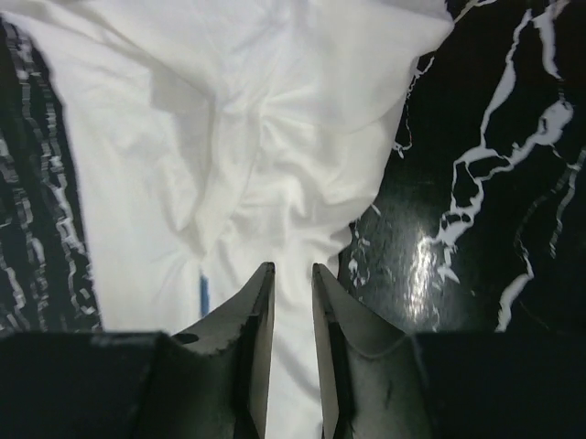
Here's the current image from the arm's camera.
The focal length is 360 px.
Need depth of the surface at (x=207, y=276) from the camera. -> Depth: 27.2 cm.
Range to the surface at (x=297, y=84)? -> That's 18.4 cm.
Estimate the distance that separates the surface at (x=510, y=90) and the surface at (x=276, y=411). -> Best guess: 28.1 cm.
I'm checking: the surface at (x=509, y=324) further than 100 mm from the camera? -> yes
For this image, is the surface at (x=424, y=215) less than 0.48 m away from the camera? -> yes
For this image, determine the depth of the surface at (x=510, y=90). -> Looks like 17.0 cm.
